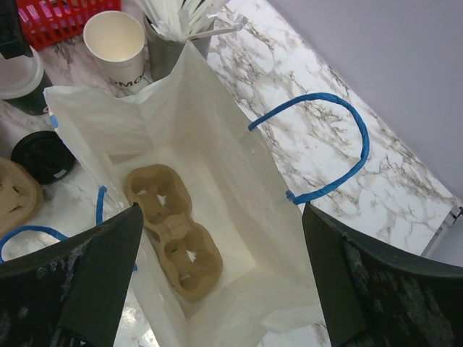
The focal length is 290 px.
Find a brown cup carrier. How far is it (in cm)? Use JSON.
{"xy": [190, 259], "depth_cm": 48.4}
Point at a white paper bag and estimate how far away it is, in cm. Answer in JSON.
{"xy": [184, 123], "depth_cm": 41.8}
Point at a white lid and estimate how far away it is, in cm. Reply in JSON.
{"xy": [22, 72], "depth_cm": 38.4}
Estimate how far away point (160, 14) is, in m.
0.401
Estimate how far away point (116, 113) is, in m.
0.270
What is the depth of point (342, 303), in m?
0.096
